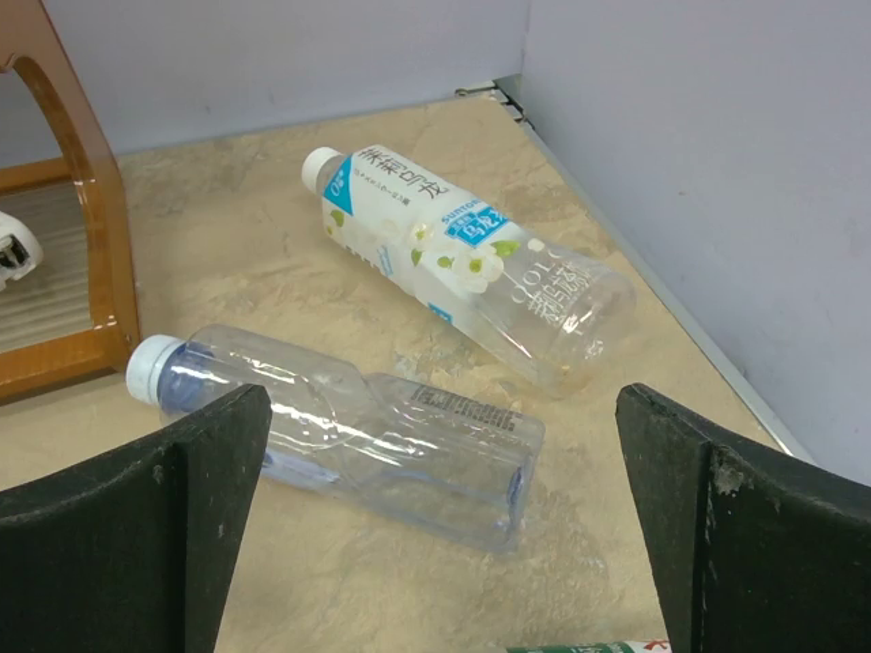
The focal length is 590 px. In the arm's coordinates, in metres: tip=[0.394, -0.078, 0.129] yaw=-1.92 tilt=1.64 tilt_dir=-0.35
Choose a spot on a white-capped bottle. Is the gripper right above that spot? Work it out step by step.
White-capped bottle: at (531, 298)
Where the gripper would land: (447, 574)
Error right in the image: about 0.040 m
Error up in the image: about 0.108 m
Image right, in the arm's axes = (cos(yaw), sin(yaw)) = (cos(-1.92), sin(-1.92)) = (-0.342, -0.940)
Image up, in the arm's axes = (-sin(yaw), cos(yaw)) = (0.940, -0.342)
Move = error right * image right + error up * image up = 0.040 * (-0.342, -0.940) + 0.108 * (0.940, -0.342) = (0.088, -0.075) m
New position = tip + move = (0.394, -0.078) + (0.088, -0.075) = (0.482, -0.153) m
Distance to move = sqrt(0.088^2 + (-0.075)^2) = 0.116 m
Lined up (within 0.02 m)? 0.116 >= 0.02, so no
